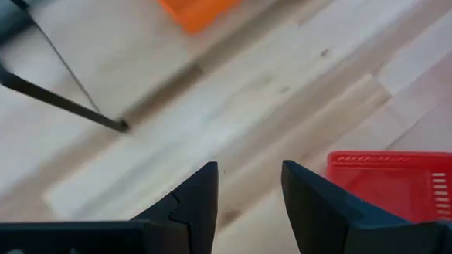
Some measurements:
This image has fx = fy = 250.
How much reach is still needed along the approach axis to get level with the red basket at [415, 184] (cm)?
16.7
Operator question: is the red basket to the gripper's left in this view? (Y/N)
N
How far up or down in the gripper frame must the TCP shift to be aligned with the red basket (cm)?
11.1 down
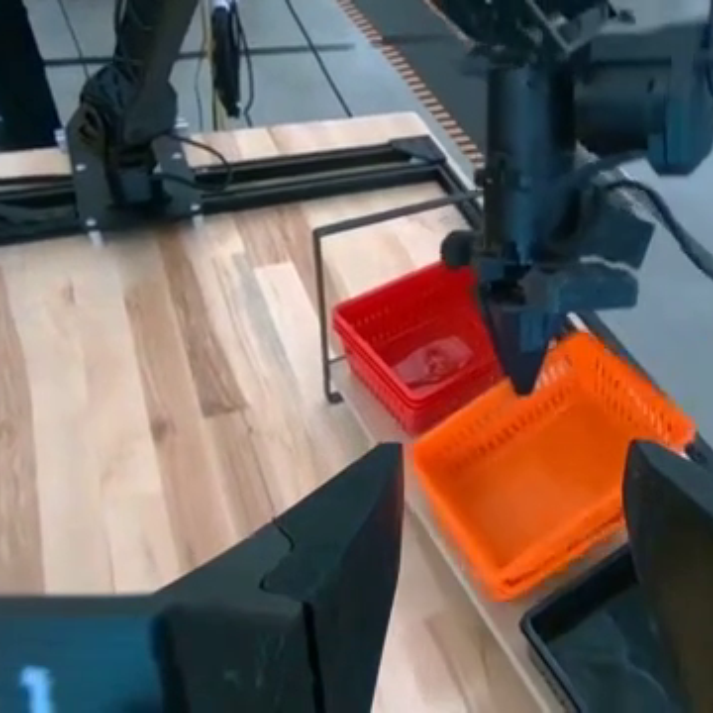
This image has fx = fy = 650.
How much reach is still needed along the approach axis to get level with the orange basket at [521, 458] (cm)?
33.4
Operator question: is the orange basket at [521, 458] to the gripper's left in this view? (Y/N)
N
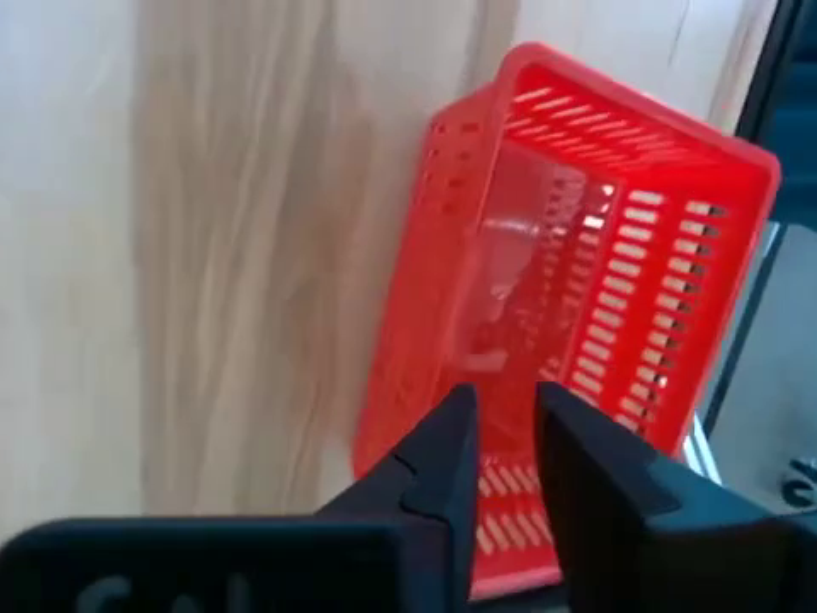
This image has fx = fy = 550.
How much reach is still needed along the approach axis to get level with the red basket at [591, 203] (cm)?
12.0
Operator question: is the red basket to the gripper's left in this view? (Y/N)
N
